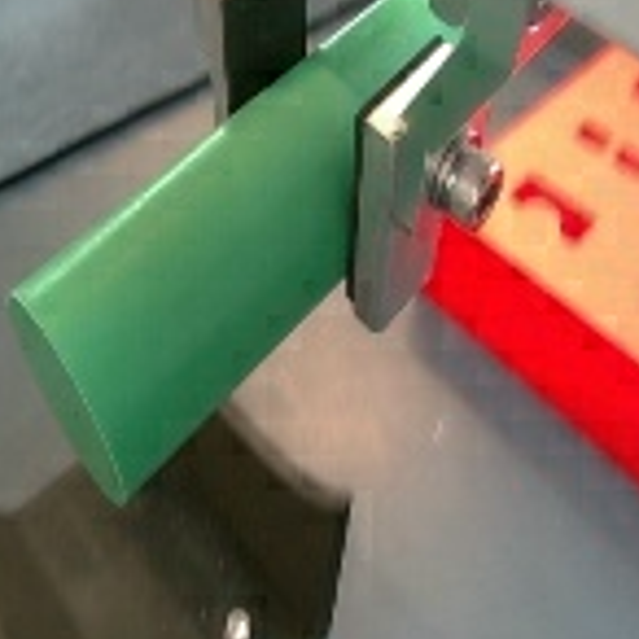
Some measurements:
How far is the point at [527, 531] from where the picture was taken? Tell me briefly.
Maybe 316 mm.

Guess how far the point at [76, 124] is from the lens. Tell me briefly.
It's roughly 435 mm from the lens.

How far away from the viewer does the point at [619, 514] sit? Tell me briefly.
Roughly 326 mm from the viewpoint.

